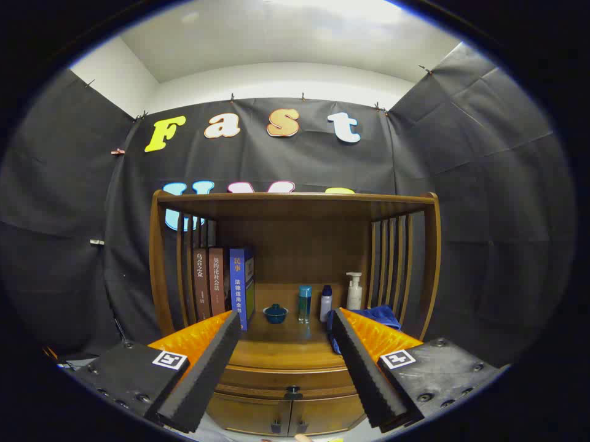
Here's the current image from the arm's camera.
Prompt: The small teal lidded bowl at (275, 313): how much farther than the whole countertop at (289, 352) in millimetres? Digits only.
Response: 197

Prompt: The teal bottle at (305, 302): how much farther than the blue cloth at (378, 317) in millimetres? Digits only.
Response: 133

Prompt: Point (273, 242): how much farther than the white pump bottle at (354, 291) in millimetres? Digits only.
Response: 110

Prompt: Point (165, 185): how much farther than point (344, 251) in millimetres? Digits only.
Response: 285

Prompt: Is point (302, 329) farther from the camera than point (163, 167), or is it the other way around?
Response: point (163, 167)

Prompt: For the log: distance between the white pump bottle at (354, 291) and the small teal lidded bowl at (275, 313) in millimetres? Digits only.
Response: 276

